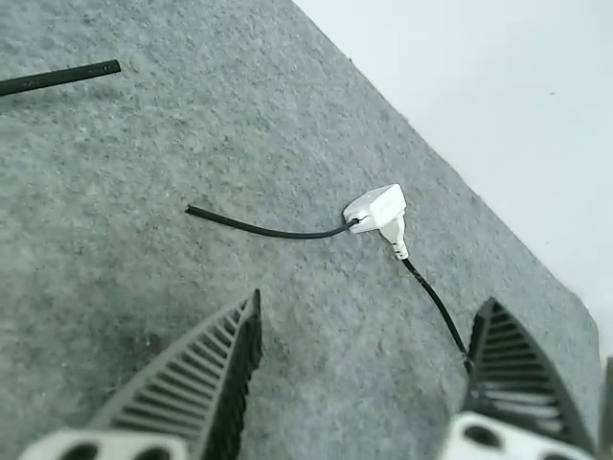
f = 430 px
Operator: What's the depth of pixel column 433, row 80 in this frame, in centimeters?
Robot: approximately 44.3 centimeters
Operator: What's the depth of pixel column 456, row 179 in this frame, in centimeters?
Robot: approximately 52.0 centimeters
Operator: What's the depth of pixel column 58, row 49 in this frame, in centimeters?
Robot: approximately 20.4 centimeters
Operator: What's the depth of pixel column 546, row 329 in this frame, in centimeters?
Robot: approximately 53.6 centimeters
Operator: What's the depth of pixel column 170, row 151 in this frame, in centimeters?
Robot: approximately 22.8 centimeters
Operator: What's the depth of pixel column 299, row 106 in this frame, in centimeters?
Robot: approximately 33.5 centimeters
